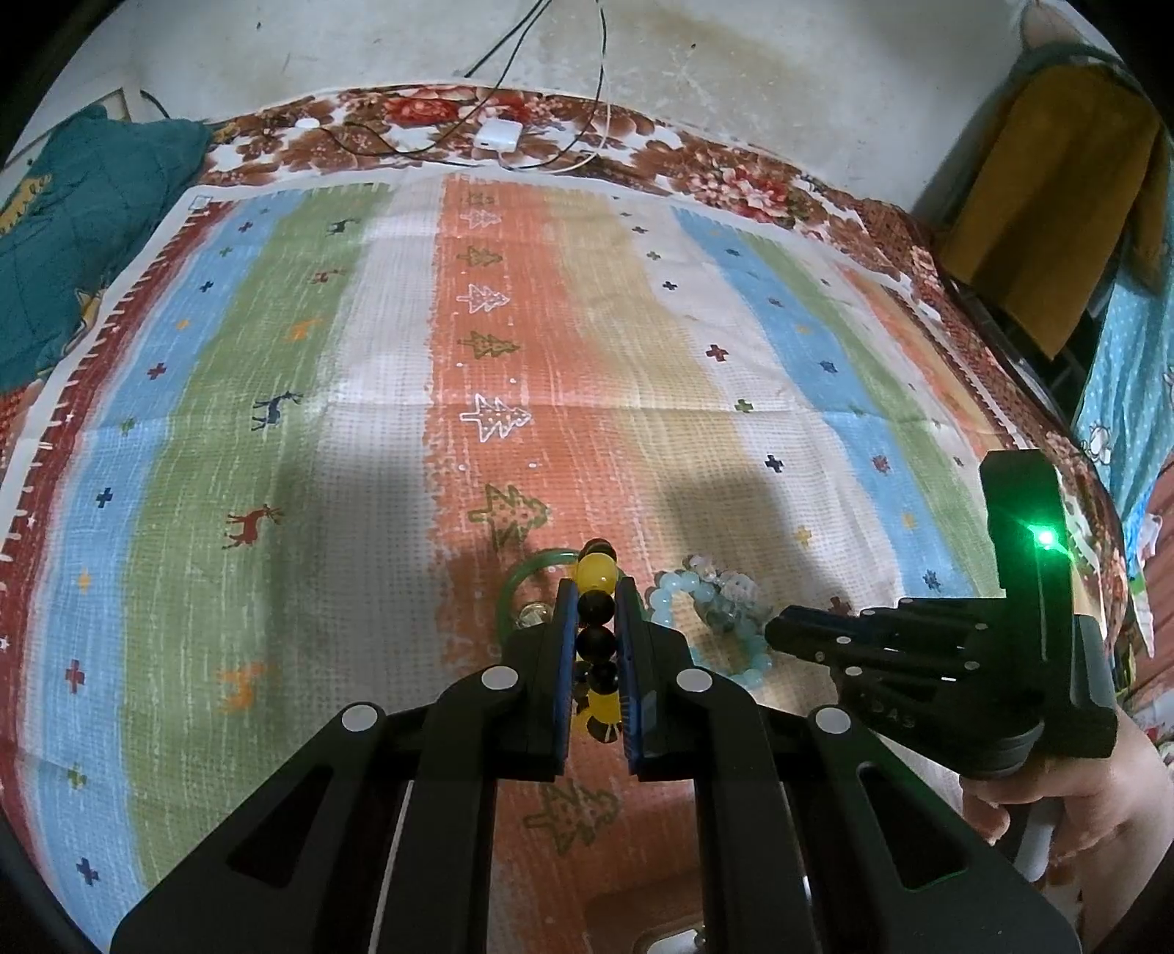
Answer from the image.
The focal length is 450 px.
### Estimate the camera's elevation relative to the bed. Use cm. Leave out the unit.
20.9

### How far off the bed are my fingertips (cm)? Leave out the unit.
8.5

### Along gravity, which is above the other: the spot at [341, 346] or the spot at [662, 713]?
spot at [662, 713]

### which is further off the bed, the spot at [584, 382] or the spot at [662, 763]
spot at [662, 763]

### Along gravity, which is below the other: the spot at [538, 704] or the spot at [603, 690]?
spot at [603, 690]

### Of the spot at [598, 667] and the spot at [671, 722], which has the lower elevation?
spot at [598, 667]

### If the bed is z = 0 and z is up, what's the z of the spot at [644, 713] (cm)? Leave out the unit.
13.2

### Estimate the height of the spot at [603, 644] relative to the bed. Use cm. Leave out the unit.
9.6

